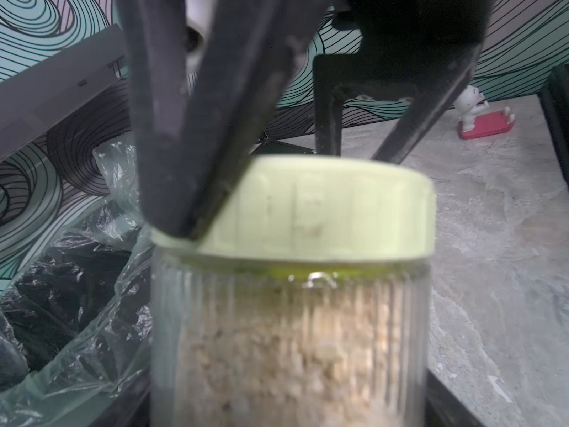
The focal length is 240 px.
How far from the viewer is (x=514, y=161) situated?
15.03 inches

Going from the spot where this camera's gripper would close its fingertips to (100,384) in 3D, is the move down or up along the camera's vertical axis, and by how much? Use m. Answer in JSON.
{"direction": "down", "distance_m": 0.042}

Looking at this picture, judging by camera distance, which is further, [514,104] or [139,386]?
[514,104]

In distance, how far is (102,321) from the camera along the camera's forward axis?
0.141 meters

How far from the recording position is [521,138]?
1.316 ft

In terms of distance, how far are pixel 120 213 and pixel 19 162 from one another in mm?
281

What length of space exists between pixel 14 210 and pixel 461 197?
0.728 meters

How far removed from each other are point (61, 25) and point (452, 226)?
732 mm

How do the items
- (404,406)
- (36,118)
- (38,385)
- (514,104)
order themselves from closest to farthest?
(404,406) < (38,385) < (36,118) < (514,104)

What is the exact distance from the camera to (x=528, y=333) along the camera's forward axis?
0.250 m

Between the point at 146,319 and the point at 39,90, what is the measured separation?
34.6 cm

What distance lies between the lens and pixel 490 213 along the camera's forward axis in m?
0.345

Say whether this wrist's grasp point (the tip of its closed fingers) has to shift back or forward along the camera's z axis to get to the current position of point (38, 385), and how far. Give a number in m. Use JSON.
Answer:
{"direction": "forward", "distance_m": 0.039}

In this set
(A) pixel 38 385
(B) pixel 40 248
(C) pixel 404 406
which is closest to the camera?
(C) pixel 404 406

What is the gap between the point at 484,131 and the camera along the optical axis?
429mm

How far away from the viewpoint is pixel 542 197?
0.331 m

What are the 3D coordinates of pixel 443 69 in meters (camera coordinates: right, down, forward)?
(0.063, -0.054, 0.098)

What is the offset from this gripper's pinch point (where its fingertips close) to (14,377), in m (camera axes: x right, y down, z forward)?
(-0.217, 0.071, 0.092)

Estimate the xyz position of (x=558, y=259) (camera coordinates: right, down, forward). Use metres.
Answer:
(0.315, 0.049, 0.281)

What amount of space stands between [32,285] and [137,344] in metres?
0.198

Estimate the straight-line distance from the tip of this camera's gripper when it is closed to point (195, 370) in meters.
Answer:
0.051

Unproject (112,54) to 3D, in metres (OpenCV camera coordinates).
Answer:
(-0.268, -0.231, 0.371)

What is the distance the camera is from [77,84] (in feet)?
1.103

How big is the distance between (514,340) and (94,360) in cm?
37.0

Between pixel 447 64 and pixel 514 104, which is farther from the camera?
pixel 514 104

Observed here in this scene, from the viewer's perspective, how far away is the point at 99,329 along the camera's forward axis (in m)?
0.137

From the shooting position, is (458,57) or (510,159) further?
(510,159)
